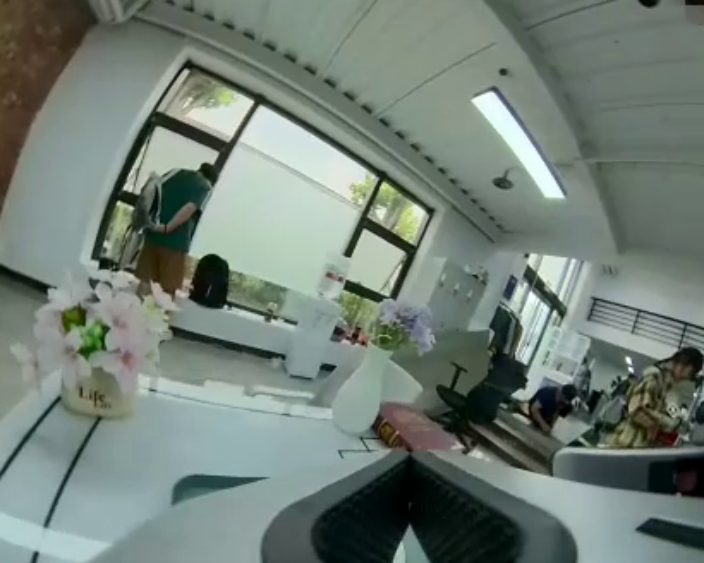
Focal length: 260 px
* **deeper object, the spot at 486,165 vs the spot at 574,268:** The spot at 574,268
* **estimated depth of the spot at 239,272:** 2.91 m
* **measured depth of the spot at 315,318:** 2.61 m
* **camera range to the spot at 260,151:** 2.81 m
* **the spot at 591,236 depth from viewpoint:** 2.47 m
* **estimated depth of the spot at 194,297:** 2.47 m
